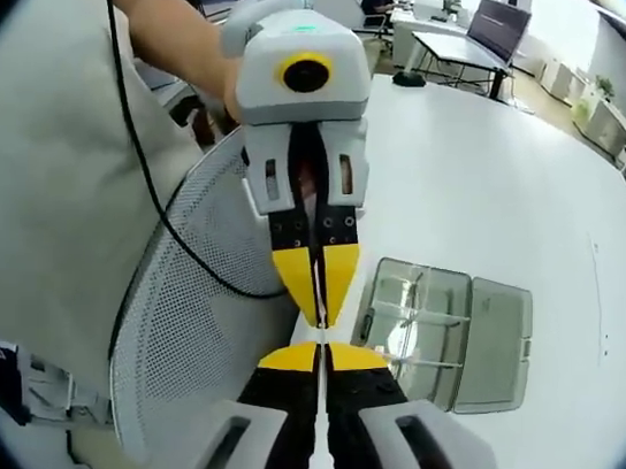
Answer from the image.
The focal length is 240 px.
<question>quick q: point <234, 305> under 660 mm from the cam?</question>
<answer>yes</answer>
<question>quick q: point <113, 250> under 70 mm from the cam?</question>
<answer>no</answer>
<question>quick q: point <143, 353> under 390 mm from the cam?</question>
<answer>yes</answer>
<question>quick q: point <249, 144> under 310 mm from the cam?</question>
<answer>yes</answer>
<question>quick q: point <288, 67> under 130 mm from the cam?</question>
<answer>yes</answer>
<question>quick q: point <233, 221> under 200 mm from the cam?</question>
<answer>no</answer>
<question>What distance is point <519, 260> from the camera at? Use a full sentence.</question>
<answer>The camera sees point <519, 260> at a depth of 282 mm.</answer>
